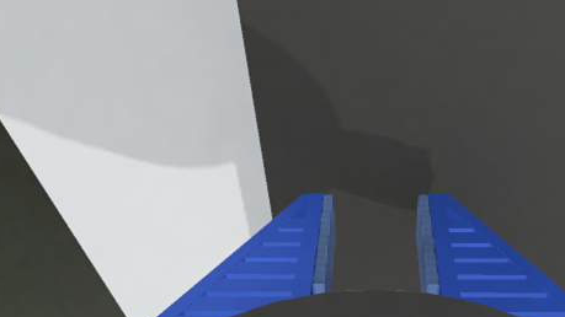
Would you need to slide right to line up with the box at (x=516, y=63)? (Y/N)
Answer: Y.
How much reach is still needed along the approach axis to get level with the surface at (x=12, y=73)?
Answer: ~6.2 centimetres.
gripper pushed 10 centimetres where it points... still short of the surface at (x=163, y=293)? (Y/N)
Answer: N.
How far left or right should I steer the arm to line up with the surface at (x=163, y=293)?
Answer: 9.7 centimetres left.
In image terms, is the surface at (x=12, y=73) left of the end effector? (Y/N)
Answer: Y.
